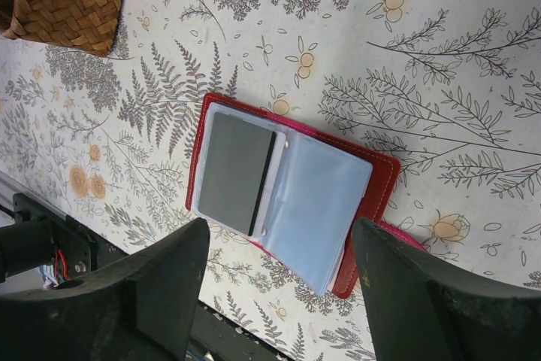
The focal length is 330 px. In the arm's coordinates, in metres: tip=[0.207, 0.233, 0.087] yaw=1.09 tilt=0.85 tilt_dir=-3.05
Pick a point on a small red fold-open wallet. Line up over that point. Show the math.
Small red fold-open wallet: pixel (286, 180)
Where the gripper would land: (334, 196)
Gap right in the picture ≈ -0.041 m
Gap up in the picture ≈ 0.005 m
Picture right, in the arm's axes = (cos(yaw), sin(yaw)) = (cos(1.09), sin(1.09)) = (0.462, 0.887)
Picture up, in the arm's axes = (-sin(yaw), cos(yaw)) = (-0.887, 0.462)
Move = gap right × picture right + gap up × picture up = -0.041 × (0.462, 0.887) + 0.005 × (-0.887, 0.462) = (-0.023, -0.034) m
New position = tip + move = (0.207, 0.233) + (-0.023, -0.034) = (0.184, 0.199) m
Distance to move = √((-0.023)² + (-0.034)²) = 0.041 m
Lined up before moving (within 0.02 m)? 0.041 ≥ 0.02, so no
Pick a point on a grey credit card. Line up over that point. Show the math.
Grey credit card: pixel (240, 141)
Where the gripper would land: (334, 196)
Gap right in the picture ≈ -0.077 m
Gap up in the picture ≈ 0.032 m
Picture right, in the arm's axes = (cos(yaw), sin(yaw)) = (cos(1.09), sin(1.09)) = (0.462, 0.887)
Picture up, in the arm's axes = (-sin(yaw), cos(yaw)) = (-0.887, 0.462)
Move = gap right × picture right + gap up × picture up = -0.077 × (0.462, 0.887) + 0.032 × (-0.887, 0.462) = (-0.064, -0.054) m
New position = tip + move = (0.207, 0.233) + (-0.064, -0.054) = (0.143, 0.179) m
Distance to move = √((-0.064)² + (-0.054)²) = 0.084 m
Lined up before moving (within 0.02 m)? 0.084 ≥ 0.02, so no
